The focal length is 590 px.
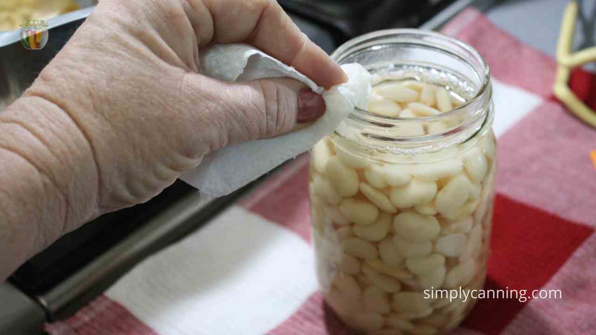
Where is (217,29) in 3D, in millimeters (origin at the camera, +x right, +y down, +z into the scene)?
(-42, -73, 311)

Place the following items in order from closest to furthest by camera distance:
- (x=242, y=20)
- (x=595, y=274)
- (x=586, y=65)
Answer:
(x=242, y=20)
(x=595, y=274)
(x=586, y=65)

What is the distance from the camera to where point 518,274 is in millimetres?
448

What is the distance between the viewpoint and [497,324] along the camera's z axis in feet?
1.36

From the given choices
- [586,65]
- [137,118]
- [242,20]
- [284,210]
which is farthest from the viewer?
[586,65]

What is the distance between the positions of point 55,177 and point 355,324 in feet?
0.79

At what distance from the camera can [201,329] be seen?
419mm

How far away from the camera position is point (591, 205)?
0.49 metres

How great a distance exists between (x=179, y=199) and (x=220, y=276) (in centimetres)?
9

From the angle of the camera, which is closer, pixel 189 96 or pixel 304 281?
pixel 189 96

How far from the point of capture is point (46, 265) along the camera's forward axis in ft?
1.44

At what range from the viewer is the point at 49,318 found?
44 centimetres

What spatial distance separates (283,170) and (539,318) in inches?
10.0

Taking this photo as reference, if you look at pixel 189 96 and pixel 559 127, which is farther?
pixel 559 127

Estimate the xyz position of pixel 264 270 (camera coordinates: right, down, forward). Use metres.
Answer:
(-0.03, 0.08, 0.47)

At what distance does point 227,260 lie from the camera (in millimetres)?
473

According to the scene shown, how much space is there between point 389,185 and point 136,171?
0.15 m

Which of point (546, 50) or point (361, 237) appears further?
point (546, 50)

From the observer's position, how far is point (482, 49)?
65 centimetres

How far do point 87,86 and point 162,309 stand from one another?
9.0 inches

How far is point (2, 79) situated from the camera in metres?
0.39

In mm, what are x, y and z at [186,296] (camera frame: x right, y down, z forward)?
(-84, 96, 443)

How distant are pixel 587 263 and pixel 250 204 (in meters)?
0.27
